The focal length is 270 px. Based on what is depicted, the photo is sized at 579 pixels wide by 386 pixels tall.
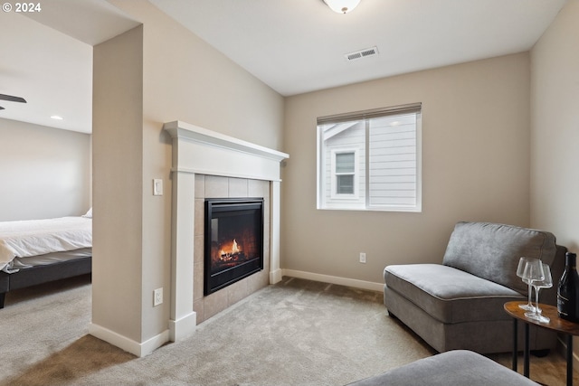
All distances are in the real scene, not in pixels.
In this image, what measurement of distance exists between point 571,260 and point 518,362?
0.90m

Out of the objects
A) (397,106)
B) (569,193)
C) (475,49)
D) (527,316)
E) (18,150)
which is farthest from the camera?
(18,150)

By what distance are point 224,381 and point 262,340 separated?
1.62 feet

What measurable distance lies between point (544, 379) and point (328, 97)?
10.4 feet

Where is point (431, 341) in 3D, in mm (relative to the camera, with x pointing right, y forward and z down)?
(1016, 1914, 1065)

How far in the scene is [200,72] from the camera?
240cm

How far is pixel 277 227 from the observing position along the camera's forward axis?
352cm

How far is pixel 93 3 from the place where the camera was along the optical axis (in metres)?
1.67

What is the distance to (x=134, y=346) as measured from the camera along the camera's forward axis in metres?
1.90

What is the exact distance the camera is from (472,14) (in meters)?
2.03

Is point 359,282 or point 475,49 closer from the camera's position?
point 475,49

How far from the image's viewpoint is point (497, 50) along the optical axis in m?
2.52

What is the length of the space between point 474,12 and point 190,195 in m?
2.62

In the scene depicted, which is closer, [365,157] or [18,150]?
[365,157]

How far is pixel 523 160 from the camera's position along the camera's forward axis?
256 centimetres

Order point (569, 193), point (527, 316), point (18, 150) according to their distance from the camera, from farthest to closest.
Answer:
point (18, 150), point (569, 193), point (527, 316)

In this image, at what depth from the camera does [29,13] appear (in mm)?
1680

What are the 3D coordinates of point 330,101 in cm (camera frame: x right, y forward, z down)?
(53, 343, -117)

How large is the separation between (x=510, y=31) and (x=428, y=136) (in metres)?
1.06

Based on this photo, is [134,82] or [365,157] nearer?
[134,82]

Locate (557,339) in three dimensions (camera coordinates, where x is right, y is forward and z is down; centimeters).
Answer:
(192, 191, 105)

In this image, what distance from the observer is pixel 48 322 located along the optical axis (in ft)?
7.82

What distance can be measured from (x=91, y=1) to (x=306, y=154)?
8.22 feet
